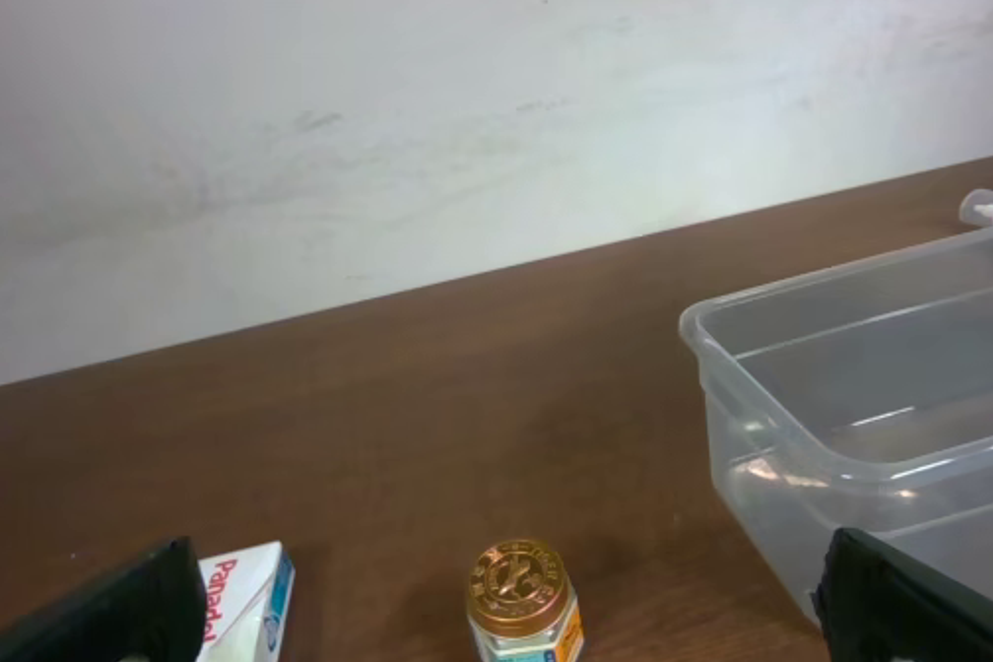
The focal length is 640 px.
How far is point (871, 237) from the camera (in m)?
0.558
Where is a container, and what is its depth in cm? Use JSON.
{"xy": [523, 597], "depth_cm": 23.6}
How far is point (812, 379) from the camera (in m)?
0.326
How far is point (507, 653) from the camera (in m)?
0.239
